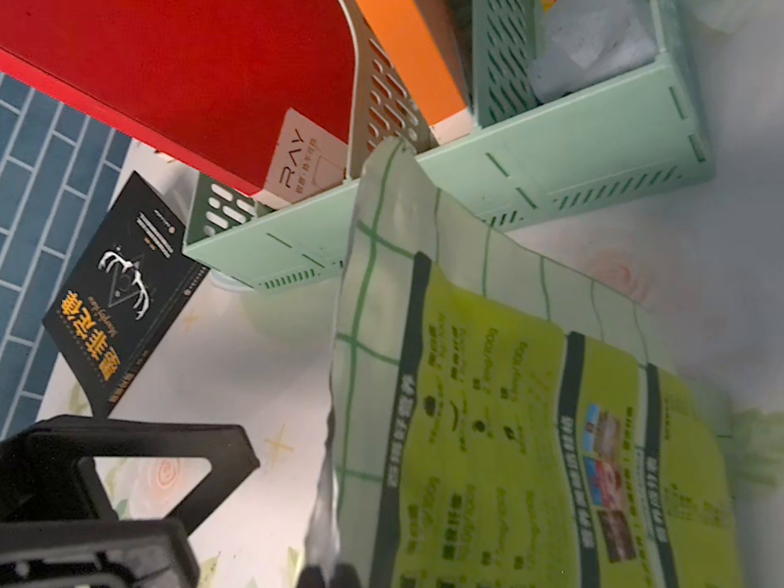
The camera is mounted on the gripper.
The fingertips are 0.220 m off the table.
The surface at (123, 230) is 0.047 m above the table.
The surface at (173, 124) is 0.169 m above the table.
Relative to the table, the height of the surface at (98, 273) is 0.045 m.
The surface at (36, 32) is 0.248 m above the table.
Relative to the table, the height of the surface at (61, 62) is 0.233 m.
